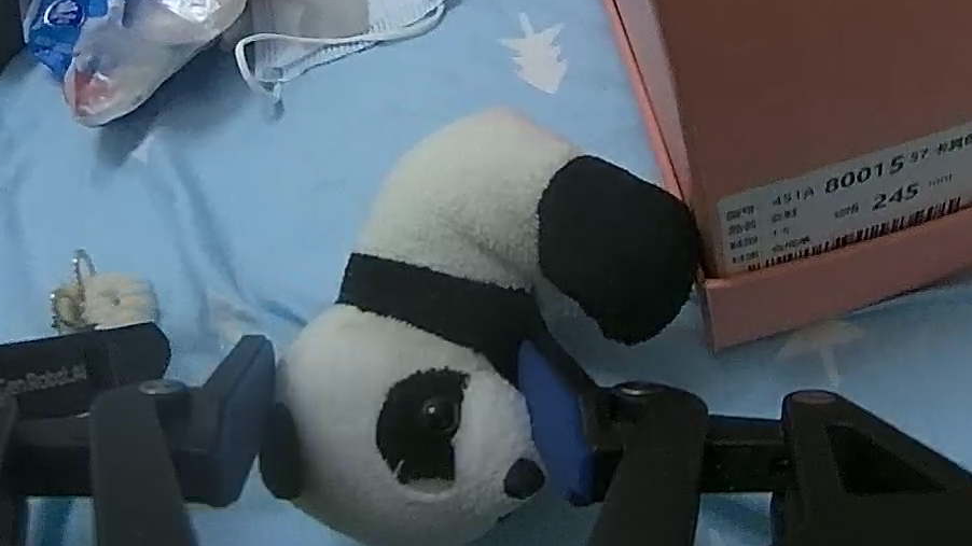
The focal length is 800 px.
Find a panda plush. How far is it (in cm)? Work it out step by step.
Pixel: (434, 358)
Opposite edges: (362, 543), (585, 154)
Span in the image = sqrt((585 - 362)**2 + (543 - 154)**2) = 448 px
Physical span ~ 8.1 cm
Depth = focal length * physical span / span in the image = 800 * 8.1 / 448 = 14.5 cm
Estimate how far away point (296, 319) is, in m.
0.234
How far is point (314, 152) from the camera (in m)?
0.289
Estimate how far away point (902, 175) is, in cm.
13.3
